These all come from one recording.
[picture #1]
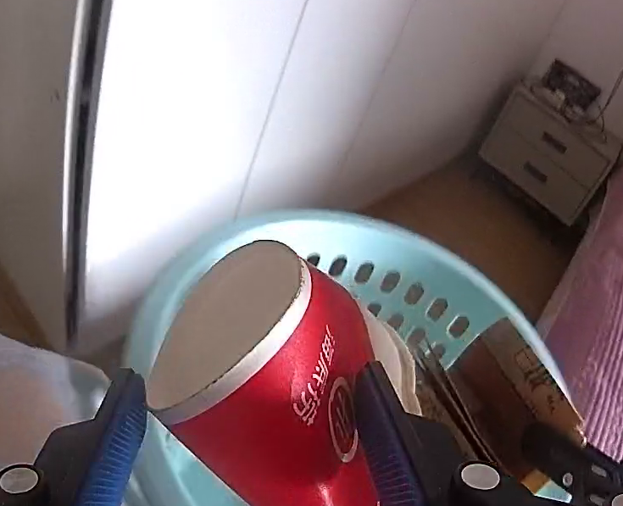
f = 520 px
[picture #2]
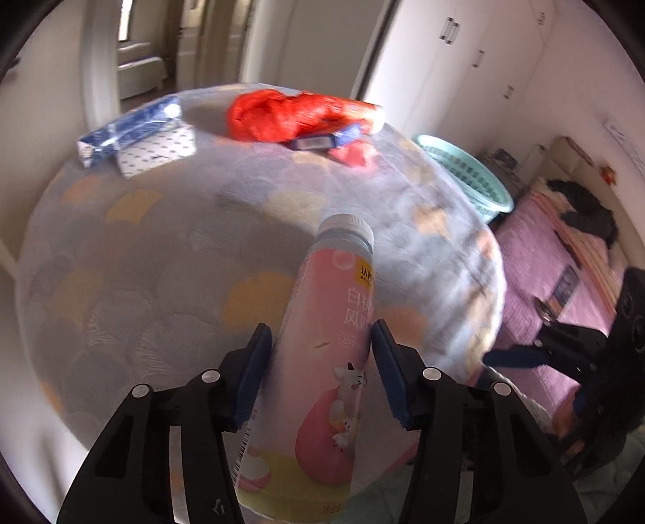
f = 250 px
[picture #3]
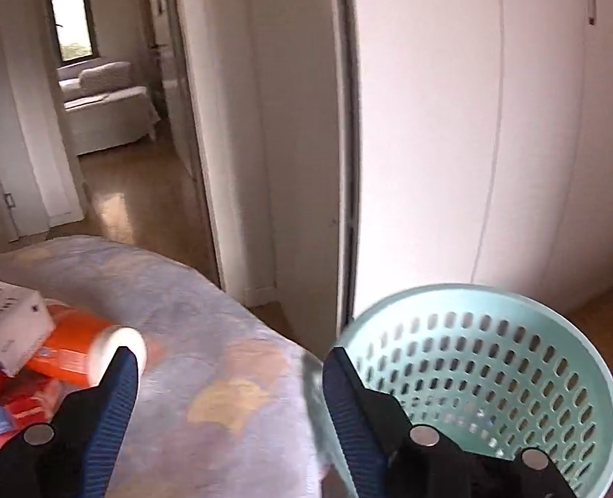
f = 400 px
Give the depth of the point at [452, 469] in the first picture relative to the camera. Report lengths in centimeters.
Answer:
Around 8.1 cm
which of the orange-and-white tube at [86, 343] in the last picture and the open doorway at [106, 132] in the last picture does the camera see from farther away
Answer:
The open doorway
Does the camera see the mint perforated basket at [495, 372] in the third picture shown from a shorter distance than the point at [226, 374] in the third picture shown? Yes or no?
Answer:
No
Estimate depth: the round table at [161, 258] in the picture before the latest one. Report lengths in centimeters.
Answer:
Around 14.4 cm
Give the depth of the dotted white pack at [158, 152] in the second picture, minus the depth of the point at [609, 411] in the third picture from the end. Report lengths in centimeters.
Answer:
-37.9 cm
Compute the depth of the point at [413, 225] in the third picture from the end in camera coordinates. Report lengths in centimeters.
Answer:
Around 160.9 cm
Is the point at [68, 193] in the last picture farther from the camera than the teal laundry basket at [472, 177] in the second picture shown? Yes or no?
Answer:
Yes
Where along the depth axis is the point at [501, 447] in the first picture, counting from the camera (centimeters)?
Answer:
Around 21.1 cm
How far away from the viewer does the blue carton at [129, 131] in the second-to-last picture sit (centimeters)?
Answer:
Around 17.6 cm
